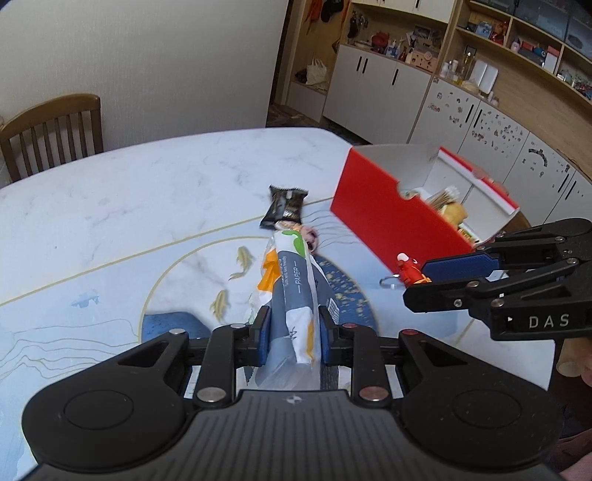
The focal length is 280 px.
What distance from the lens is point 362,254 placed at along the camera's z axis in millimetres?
367

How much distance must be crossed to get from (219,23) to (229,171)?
940mm

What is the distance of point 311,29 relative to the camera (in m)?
2.346

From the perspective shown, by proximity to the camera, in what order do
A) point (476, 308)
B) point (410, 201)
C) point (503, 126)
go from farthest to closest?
point (503, 126) → point (410, 201) → point (476, 308)

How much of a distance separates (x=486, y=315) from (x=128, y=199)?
43.3 cm

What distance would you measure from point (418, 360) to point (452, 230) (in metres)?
0.233

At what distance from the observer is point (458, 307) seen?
13.2 cm

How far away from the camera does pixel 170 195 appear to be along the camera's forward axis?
38.0 centimetres

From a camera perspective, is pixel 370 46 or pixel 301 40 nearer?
pixel 370 46

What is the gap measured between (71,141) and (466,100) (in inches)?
89.04

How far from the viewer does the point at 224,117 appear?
1.228 m

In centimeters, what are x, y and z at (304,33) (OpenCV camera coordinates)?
(12.0, -234.4, 237.8)

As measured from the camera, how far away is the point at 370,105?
2107mm

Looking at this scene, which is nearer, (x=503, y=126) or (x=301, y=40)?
(x=503, y=126)

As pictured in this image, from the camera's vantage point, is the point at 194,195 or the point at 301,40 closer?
the point at 194,195

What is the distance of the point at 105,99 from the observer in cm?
79.7

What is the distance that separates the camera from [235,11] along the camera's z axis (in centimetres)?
85.4

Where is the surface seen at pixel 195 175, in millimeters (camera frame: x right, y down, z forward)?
(-161, -118, 427)

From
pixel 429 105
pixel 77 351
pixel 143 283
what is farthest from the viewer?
pixel 429 105

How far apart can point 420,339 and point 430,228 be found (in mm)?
229

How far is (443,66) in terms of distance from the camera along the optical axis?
149.6 cm

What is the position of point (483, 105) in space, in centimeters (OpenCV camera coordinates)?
(128.7, -95.5, 136.6)

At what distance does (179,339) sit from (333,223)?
0.336 meters
